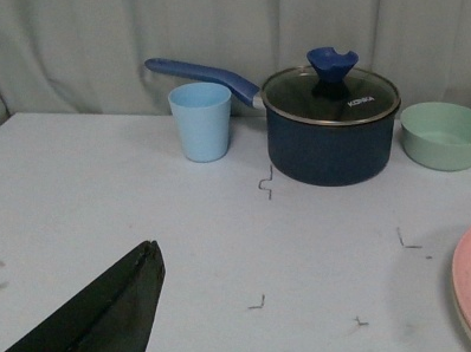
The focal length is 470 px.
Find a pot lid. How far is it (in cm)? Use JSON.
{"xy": [365, 97], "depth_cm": 56.0}
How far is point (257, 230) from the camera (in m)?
0.50
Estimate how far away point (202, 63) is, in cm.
64.4
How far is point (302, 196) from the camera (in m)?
0.55
